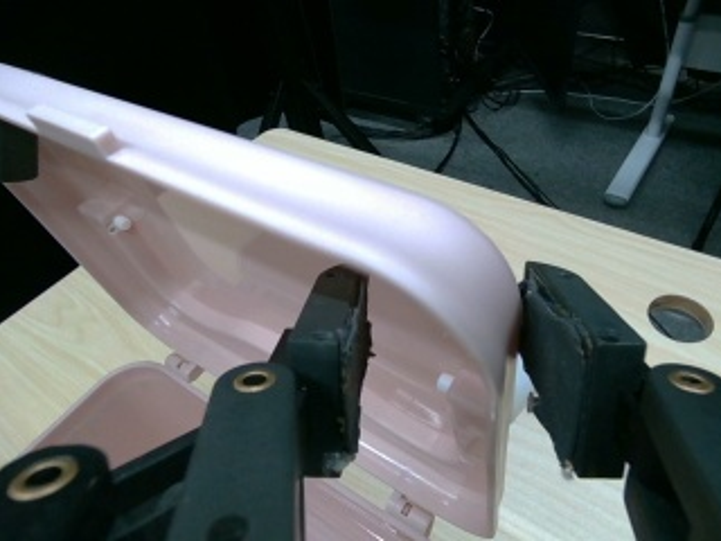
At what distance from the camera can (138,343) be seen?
458 millimetres

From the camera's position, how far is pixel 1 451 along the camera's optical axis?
16.07 inches

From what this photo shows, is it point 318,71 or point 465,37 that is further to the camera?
point 465,37

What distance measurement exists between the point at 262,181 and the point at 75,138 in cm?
5.6

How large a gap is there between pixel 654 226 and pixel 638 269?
41.00 inches

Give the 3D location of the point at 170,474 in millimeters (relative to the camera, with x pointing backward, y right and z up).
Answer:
(-66, -25, -27)

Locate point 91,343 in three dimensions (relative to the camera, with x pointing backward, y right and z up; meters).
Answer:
(-0.471, -0.246, -0.067)

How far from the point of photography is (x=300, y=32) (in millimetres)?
1441

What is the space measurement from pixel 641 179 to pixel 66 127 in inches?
61.87

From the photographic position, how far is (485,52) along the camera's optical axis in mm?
1818

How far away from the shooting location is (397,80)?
5.333ft

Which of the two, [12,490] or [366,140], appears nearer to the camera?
[12,490]

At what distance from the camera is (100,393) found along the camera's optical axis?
0.271 m

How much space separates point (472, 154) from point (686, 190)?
0.662 meters

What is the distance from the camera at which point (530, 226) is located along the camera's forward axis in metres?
0.481

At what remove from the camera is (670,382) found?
0.066 metres

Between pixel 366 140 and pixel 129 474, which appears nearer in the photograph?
pixel 129 474
